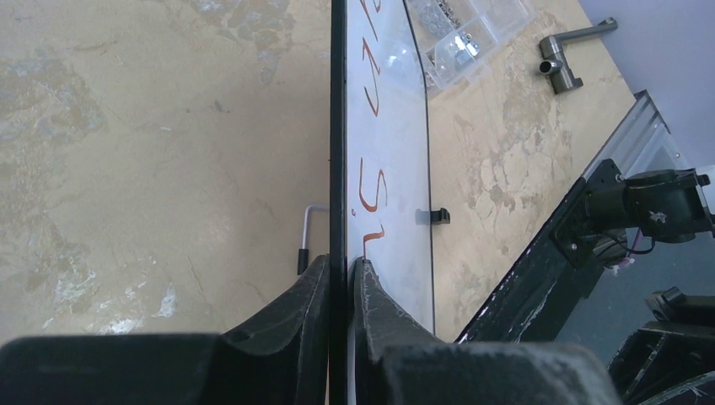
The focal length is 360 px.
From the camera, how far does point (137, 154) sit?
321 millimetres

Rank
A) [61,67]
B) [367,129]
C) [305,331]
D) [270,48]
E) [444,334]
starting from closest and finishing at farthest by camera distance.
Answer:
[305,331] < [367,129] < [61,67] < [270,48] < [444,334]

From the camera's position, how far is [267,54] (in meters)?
0.38

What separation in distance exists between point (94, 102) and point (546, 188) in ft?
1.83

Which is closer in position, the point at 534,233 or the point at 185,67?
the point at 185,67

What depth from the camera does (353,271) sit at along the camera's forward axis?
13.8 centimetres

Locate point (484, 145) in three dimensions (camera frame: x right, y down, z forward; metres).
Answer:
(0.166, -0.082, 0.496)

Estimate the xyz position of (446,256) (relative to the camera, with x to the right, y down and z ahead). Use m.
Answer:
(0.102, 0.062, 0.446)

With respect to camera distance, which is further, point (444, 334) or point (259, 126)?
point (444, 334)

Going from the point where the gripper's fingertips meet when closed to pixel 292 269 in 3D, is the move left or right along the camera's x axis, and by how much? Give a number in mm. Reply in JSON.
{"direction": "left", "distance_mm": 63}

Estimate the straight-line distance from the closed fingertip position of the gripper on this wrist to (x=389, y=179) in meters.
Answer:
0.08

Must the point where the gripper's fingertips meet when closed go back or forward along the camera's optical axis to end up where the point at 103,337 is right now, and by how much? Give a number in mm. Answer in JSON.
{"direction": "back", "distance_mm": 114}

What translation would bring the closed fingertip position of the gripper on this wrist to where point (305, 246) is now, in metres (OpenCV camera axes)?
(-0.051, 0.018, 0.224)

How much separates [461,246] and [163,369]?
0.45 metres

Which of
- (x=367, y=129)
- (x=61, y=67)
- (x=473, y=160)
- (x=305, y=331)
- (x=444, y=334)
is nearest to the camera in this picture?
(x=305, y=331)

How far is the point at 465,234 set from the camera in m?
0.46

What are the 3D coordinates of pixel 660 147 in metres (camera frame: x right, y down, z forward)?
(0.561, -0.110, 0.675)

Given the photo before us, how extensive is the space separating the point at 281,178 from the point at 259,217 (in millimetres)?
46

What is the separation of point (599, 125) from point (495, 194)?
284mm

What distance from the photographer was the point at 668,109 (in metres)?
0.68

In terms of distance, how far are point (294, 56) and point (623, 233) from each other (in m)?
0.55

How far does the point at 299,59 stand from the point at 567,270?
1.530ft

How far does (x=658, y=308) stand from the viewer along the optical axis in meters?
0.21

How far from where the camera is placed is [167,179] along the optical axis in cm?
32.8

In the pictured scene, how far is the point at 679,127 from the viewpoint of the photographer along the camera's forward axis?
2.222 feet

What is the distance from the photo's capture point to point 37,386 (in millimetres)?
31
